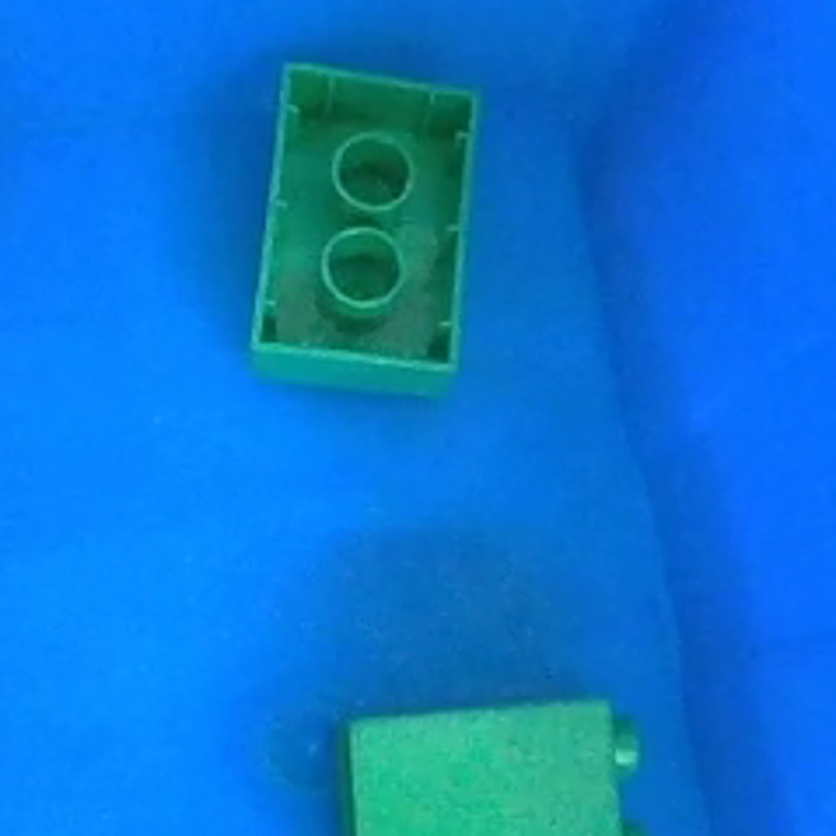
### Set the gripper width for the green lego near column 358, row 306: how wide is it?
3.0 centimeters or so.

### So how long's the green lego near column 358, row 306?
That's around 4.8 centimeters.

